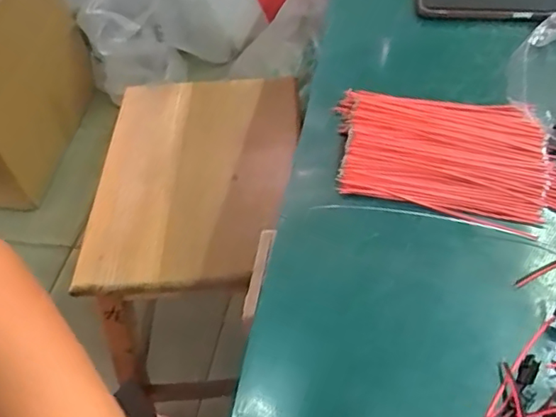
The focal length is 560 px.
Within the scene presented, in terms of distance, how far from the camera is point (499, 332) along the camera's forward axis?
1.112 feet

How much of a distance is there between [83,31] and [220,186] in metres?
1.06

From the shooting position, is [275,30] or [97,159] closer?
[275,30]

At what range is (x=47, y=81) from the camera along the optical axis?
144.7 cm

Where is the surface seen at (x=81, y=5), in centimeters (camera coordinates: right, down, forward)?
(-54.2, -56.3, 157.8)

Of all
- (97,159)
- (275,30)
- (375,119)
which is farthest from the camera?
(97,159)

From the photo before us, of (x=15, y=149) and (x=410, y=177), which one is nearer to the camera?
(x=410, y=177)

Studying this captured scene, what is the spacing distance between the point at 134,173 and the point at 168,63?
2.961ft

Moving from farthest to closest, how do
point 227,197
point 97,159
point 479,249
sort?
point 97,159 > point 227,197 > point 479,249

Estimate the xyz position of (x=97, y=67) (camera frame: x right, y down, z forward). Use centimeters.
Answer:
(-50.0, -39.3, 158.1)

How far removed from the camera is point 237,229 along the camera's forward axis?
2.193ft

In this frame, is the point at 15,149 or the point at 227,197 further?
the point at 15,149

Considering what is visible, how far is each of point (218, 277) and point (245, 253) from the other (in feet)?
0.13

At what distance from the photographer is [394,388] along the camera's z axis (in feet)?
1.05

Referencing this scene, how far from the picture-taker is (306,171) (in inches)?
16.99

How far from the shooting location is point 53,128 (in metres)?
1.45

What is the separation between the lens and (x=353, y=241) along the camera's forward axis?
1.245 ft

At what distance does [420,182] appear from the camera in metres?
0.41

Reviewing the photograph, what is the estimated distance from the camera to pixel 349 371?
12.81 inches

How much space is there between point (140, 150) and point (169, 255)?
20.4cm

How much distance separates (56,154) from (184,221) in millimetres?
878

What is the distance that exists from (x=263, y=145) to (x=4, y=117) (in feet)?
2.97

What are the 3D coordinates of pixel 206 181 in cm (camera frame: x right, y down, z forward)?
(-9.4, -3.5, 73.8)
